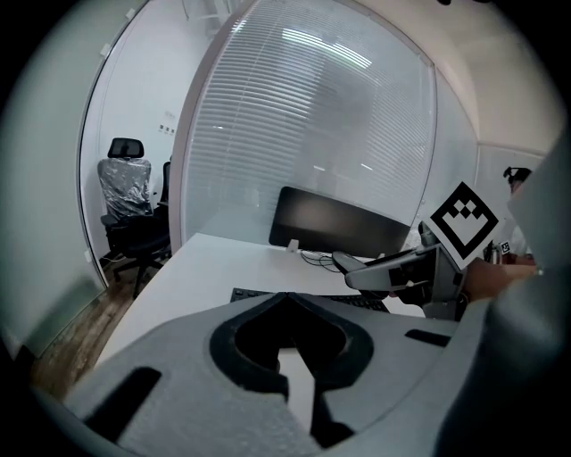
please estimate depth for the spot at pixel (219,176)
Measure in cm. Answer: 45.6 centimetres
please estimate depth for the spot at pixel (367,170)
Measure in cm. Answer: 52.3 centimetres
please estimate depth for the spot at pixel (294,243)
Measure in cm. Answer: 54.5 centimetres
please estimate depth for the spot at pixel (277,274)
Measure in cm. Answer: 40.3 centimetres
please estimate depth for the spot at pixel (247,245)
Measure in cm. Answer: 51.8 centimetres
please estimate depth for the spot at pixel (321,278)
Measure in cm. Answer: 43.3 centimetres
